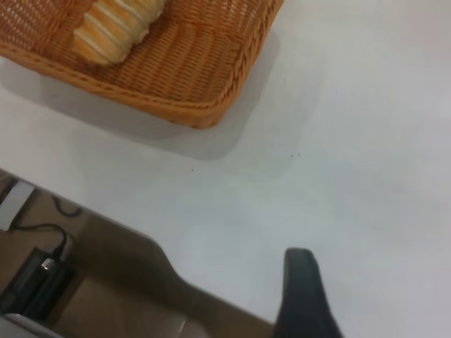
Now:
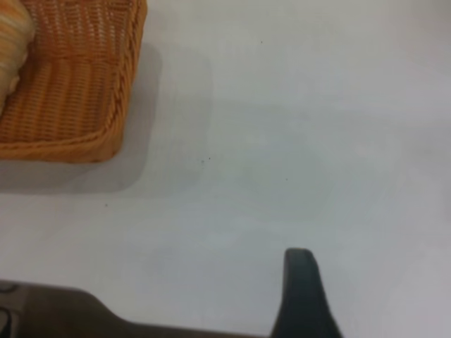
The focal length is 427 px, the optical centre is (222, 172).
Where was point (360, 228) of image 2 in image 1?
[430, 268]
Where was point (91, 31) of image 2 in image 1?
[225, 4]
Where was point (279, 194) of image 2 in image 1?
[357, 210]
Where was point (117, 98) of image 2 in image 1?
[235, 76]
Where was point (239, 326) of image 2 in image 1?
hidden
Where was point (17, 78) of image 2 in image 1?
[146, 31]
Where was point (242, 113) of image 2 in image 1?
[343, 120]
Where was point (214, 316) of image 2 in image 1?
[262, 303]
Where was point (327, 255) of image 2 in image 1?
[388, 284]
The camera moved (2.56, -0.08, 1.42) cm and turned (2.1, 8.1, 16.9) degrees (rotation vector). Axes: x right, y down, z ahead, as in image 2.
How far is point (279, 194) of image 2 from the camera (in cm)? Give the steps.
In image 1: (357, 210)
Lens distortion: small
Without the rotation = (357, 210) rotated by (-2.1, -8.1, -16.9) degrees = (301, 193)
Shift in x = 301 − 279 = 22 px
Pixels from centre = 301 − 222 = 79 px
Depth = (focal length × move right − pixels from centre × move ahead) ÷ shift = (427 × 2.56 − 79 × 1.42) ÷ 22 = (1093.12 − 112.18) ÷ 22 = 980.94 ÷ 22 = 44.6 cm
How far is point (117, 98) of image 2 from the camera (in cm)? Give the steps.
In image 1: (235, 76)
Lens distortion: small
Without the rotation = (235, 76) rotated by (-2.1, -8.1, -16.9) degrees = (149, 100)
Shift in x = 149 − 117 = 32 px
Pixels from centre = 149 − 222 = -73 px
Depth = (focal length × move right − pixels from centre × move ahead) ÷ shift = (427 × 2.56 − (-73) × 1.42) ÷ 32 = (1093.12 − (-103.66)) ÷ 32 = 1196.78 ÷ 32 = 37.4 cm
